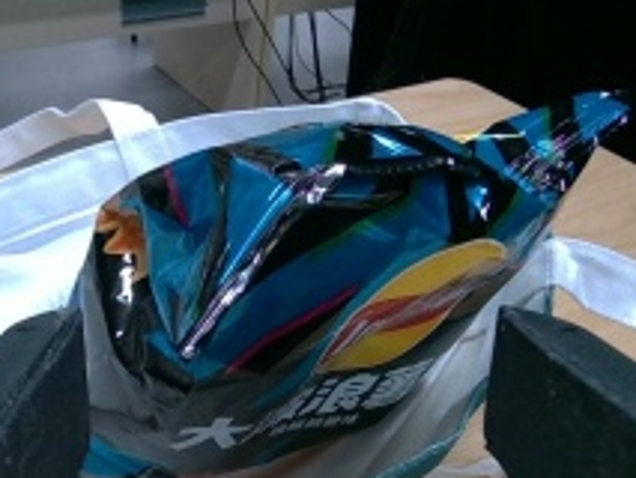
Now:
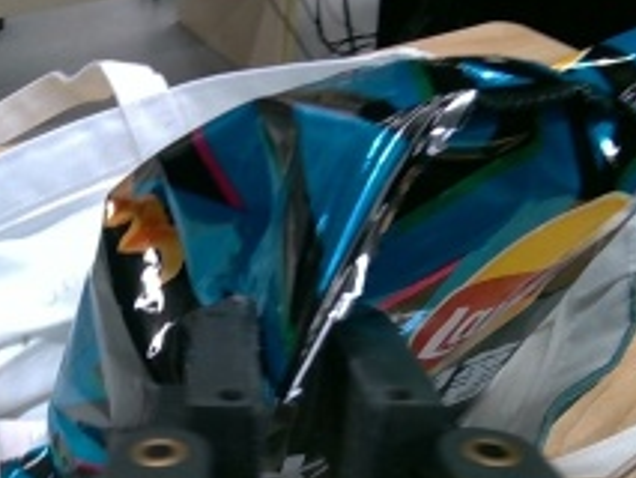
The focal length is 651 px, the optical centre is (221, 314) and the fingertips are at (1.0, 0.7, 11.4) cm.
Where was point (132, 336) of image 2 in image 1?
[107, 323]
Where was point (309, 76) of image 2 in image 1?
[283, 119]
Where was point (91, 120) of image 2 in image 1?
[89, 150]
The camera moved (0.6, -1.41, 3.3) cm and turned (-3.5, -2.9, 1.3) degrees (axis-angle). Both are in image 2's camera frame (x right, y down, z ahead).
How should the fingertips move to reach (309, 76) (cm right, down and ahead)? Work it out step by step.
Same point in image 1: (283, 119)
Lens distortion: small
Without the rotation = (283, 119) rotated by (3.5, 2.9, -1.3) degrees = (313, 72)
Shift in x = 313 - 309 = 4 px, too small to triangulate
Depth by eye: about 28.8 cm
Right of the camera = (x - centre x) * depth / focal length = (309 - 221) * 28.8 / 651 = 3.9 cm
Down from the camera = (y - centre y) * depth / focal length = (76 - 314) * 28.8 / 651 = -10.5 cm
Offset = (right, down, depth) - fingertips = (3.9, -10.5, 28.8) - (1.0, 0.7, 11.4) = (2.9, -11.2, 17.4) cm
Would closing now pinch that exact spot? no
